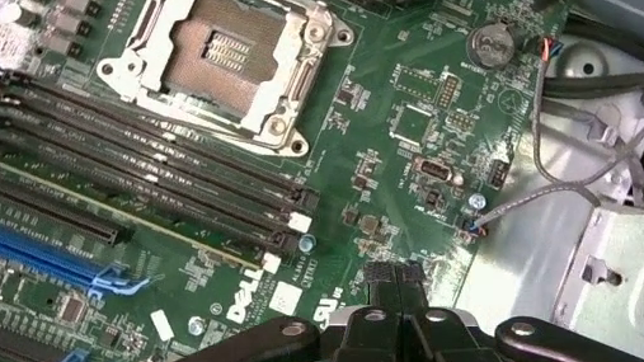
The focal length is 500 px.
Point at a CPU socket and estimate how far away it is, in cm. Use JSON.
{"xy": [222, 55], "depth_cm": 23.1}
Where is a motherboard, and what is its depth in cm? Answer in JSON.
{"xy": [211, 127], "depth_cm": 23.0}
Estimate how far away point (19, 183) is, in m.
0.22
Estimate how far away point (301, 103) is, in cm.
22.8
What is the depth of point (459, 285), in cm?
23.5
